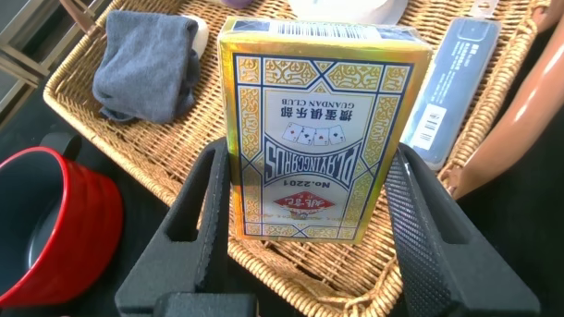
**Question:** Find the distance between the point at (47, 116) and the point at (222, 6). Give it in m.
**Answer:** 0.28 m

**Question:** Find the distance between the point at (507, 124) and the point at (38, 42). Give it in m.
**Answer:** 2.17 m

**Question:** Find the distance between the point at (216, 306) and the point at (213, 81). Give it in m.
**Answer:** 0.29 m

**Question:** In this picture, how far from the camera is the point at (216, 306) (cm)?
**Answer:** 7 cm

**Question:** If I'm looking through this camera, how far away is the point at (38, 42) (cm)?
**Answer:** 164 cm

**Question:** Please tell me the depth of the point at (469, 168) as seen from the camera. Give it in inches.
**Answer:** 5 in

